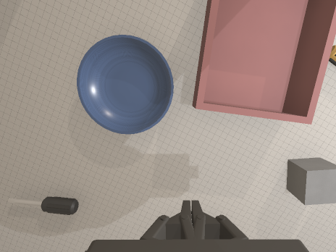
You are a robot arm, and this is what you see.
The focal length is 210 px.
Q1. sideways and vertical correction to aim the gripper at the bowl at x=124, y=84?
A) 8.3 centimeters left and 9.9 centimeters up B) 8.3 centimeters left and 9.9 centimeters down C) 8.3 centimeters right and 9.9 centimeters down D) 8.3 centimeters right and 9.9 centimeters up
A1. A

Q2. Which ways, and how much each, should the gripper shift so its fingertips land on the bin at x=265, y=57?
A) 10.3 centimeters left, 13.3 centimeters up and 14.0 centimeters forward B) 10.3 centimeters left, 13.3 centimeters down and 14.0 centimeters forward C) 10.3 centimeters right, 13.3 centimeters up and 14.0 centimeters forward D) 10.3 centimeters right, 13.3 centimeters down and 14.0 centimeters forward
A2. C

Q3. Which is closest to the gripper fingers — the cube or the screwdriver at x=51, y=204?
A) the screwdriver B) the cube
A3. B

